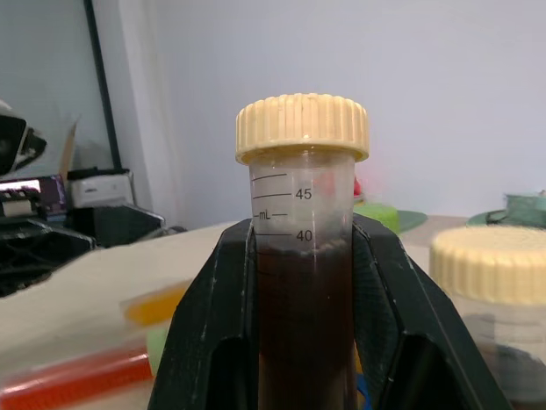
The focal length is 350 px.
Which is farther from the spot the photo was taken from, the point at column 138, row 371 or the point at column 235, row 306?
The point at column 138, row 371.
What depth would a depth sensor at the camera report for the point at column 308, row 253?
7.7 centimetres.
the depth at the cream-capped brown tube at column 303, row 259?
7.7 centimetres.
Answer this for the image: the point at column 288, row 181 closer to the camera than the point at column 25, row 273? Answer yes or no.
Yes.
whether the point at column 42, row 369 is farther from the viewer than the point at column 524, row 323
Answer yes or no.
Yes.
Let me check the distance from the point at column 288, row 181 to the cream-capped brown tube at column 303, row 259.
1.8 centimetres.
